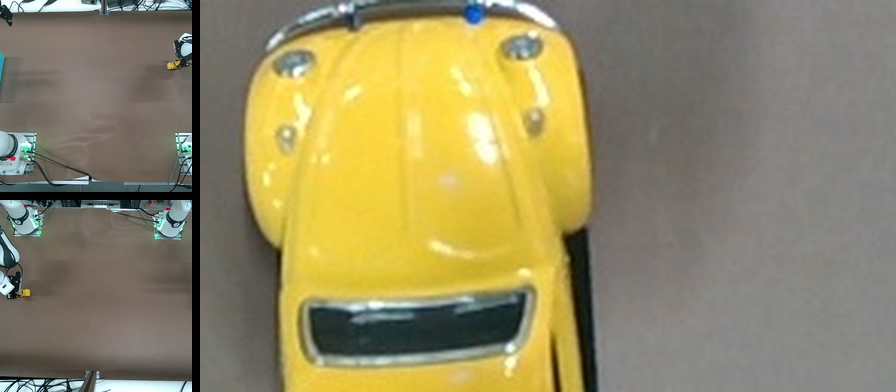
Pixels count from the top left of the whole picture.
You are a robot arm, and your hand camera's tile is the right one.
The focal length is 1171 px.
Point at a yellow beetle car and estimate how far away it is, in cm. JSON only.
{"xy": [417, 320], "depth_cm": 14.2}
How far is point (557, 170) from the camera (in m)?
0.152
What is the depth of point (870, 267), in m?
0.179
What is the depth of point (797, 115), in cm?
17.8
